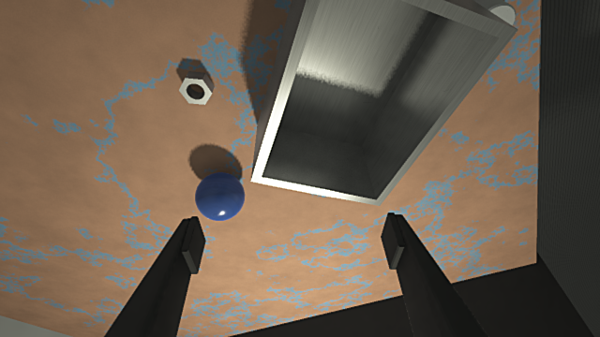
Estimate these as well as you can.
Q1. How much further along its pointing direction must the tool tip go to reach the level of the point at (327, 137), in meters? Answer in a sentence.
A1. The remaining forward travel before the fingers are even with the point at (327, 137) is 0.199 m.

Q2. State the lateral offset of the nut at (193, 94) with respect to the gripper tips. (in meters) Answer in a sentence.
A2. Taken left-right from the claw, the nut at (193, 94) is located 0.093 m left.

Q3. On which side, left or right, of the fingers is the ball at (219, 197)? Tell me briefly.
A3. Measured against the claw, the ball at (219, 197) lies left.

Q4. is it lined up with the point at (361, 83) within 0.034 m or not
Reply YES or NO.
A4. NO.

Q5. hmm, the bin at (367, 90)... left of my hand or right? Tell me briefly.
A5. The bin at (367, 90) is positioned to the gripper's right.

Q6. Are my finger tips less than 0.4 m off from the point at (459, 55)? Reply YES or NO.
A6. YES.

